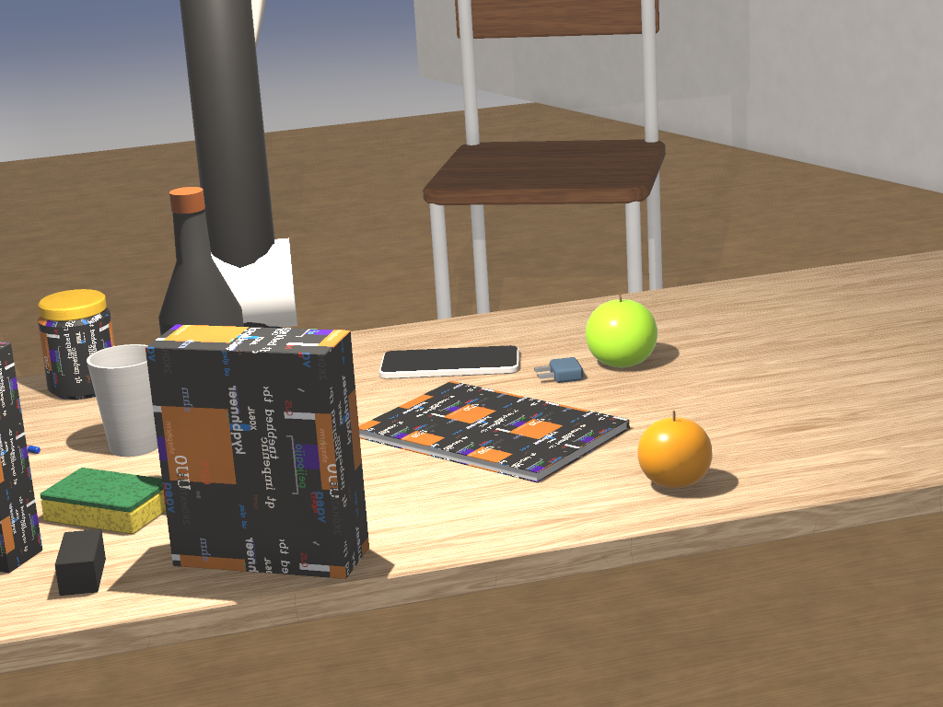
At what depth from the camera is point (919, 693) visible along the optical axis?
2.478 metres

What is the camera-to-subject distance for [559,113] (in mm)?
6279

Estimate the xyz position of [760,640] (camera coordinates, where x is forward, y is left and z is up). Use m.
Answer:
(2.647, -0.426, -0.423)

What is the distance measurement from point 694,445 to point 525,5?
7.258 ft

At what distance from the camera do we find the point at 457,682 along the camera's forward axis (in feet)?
8.477

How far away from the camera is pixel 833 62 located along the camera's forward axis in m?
5.195

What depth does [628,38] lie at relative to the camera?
5.959 meters

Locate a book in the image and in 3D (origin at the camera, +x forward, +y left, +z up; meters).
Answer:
(494, 430), at (1.798, -0.023, -0.077)

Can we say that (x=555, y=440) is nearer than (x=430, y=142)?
Yes

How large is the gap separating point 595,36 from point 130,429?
14.822ft

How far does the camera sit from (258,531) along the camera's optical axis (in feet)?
5.033

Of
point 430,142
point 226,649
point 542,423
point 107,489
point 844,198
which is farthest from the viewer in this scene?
point 430,142

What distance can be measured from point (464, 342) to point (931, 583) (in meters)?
1.066

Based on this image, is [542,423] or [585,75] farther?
[585,75]

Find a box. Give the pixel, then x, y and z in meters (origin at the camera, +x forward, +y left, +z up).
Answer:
(260, 448), at (1.506, 0.177, -0.080)

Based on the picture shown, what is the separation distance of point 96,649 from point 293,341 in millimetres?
302

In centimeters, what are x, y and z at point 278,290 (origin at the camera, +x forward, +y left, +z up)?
(184.9, 19.9, 6.5)

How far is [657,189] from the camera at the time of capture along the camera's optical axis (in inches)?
148.09

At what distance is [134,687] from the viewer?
262.8cm
